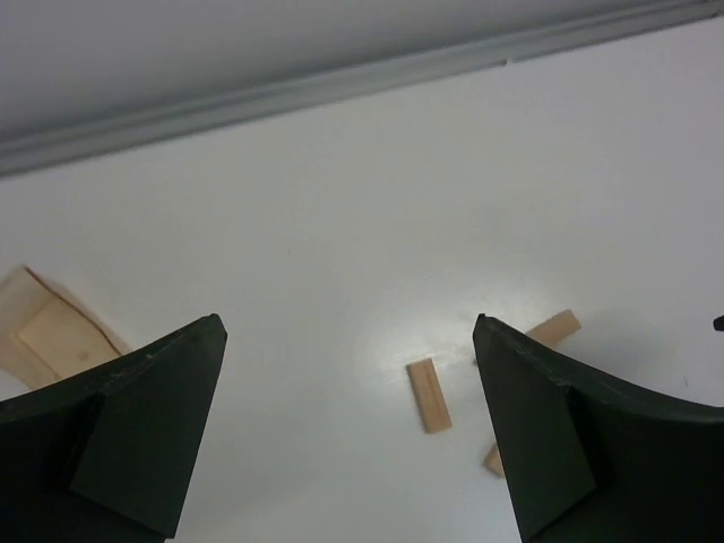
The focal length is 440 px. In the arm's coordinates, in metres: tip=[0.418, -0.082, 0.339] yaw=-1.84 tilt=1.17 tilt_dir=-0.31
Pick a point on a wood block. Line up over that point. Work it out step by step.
Wood block: at (423, 376)
Going straight down, the gripper lands at: (330, 382)
Offset right in the picture: about 0.099 m
Offset up in the picture: about 0.006 m
Picture right, in the arm's axes = (cos(yaw), sin(yaw)) = (cos(-1.84), sin(-1.84)) = (-0.266, -0.964)
Picture up, in the arm's axes = (-sin(yaw), cos(yaw)) = (0.964, -0.266)
Move = offset right * picture right + offset up * picture up = 0.099 * (-0.266, -0.964) + 0.006 * (0.964, -0.266) = (-0.021, -0.097) m
Target = tip + move = (0.418, -0.082) + (-0.021, -0.097) = (0.397, -0.179) m
Length of the move = sqrt((-0.021)^2 + (-0.097)^2) = 0.099 m
Already lined up (within 0.02 m)? 0.099 >= 0.02, so no
